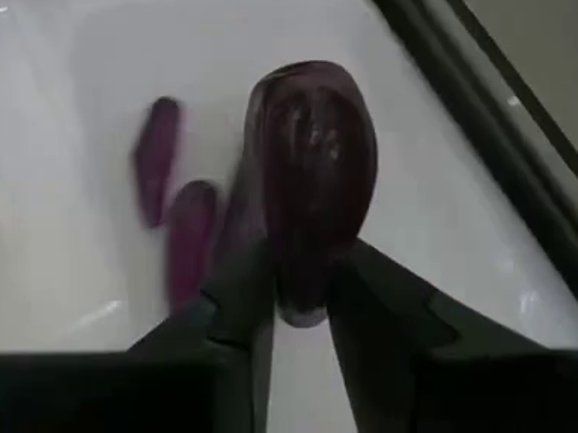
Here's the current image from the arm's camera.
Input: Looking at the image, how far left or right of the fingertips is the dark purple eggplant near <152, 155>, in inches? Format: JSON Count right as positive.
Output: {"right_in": -2.1}
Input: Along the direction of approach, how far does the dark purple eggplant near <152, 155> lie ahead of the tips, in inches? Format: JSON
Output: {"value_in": 4.3}
